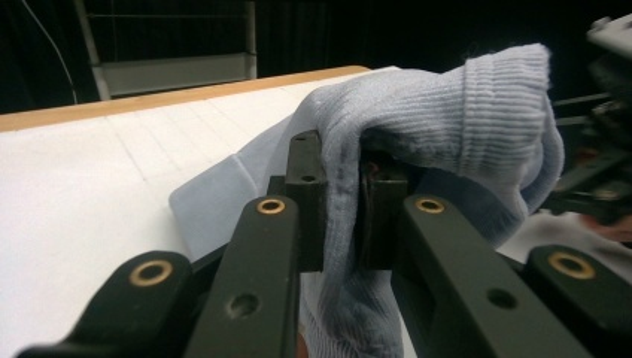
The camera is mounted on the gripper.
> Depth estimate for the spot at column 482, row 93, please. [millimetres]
81 mm, roughly.
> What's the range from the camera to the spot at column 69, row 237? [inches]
Its depth is about 9 in.
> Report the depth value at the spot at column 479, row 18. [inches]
About 42 in from the camera.
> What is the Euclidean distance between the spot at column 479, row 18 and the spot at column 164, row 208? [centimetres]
Somewhere around 119 cm.
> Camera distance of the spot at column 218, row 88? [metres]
The camera is 0.51 m from the spot at column 218, row 88.
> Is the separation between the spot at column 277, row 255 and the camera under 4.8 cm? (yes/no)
No
